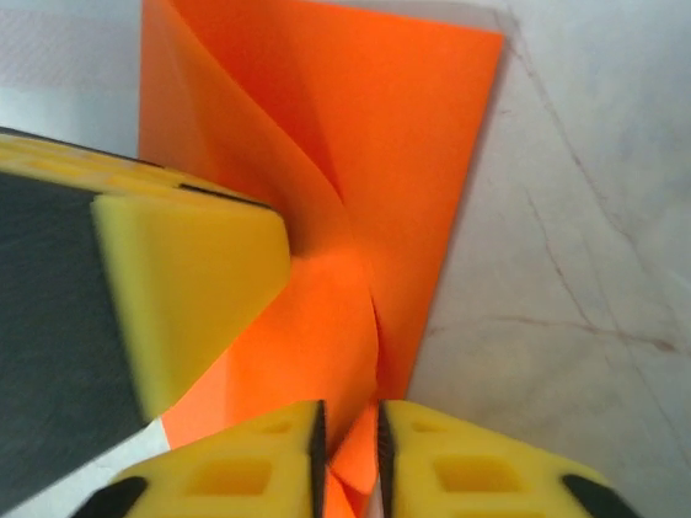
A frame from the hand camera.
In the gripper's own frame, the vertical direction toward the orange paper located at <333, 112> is up.
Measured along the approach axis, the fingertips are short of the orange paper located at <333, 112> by 0.9in.
